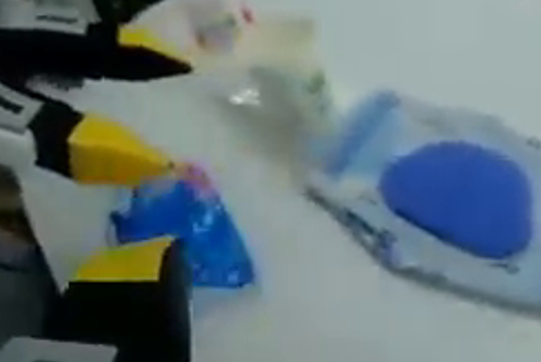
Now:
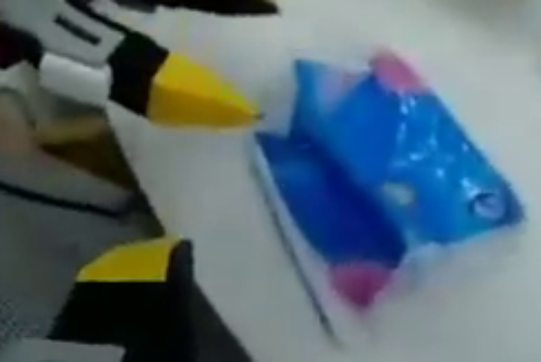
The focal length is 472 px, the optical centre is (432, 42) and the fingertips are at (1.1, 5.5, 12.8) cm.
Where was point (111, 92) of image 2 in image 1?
[36, 154]
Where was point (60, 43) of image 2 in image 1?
out of view
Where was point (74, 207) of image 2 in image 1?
out of view
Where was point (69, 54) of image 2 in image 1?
out of view
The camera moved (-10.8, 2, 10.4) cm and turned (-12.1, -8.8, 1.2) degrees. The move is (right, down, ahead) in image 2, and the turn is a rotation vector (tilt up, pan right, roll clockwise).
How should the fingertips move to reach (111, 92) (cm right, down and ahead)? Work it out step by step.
Match in image 1: (36, 154)
Lens distortion: too large to triangulate
Depth: about 16.1 cm
Right of the camera: about -13.2 cm
Down from the camera: about 2.0 cm
From the fingertips = (right, down, depth) - fingertips = (-13.2, 2.0, 16.1) - (1.1, 5.5, 12.8) = (-14.3, -3.5, 3.3) cm
If I closed now, would that point be between the fingertips? no
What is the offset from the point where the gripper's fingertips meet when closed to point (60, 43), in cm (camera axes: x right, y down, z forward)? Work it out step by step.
Match in image 1: out of view, so can't triangulate
Depth: about 14.8 cm
Right of the camera: about -15.1 cm
Down from the camera: about 0.0 cm
From the fingertips = (right, down, depth) - fingertips = (-15.1, 0.0, 14.8) - (1.1, 5.5, 12.8) = (-16.2, -5.5, 2.0) cm
If I closed now, would that point be between the fingertips? no
